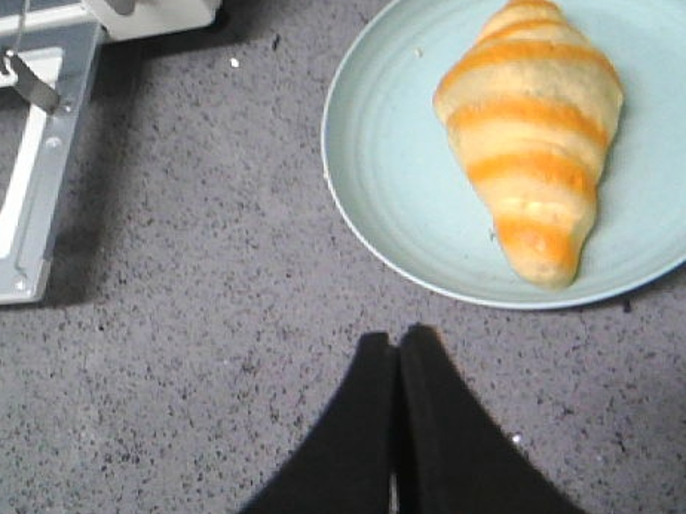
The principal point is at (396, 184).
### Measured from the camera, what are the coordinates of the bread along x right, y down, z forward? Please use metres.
(0.055, -0.033, 0.305)

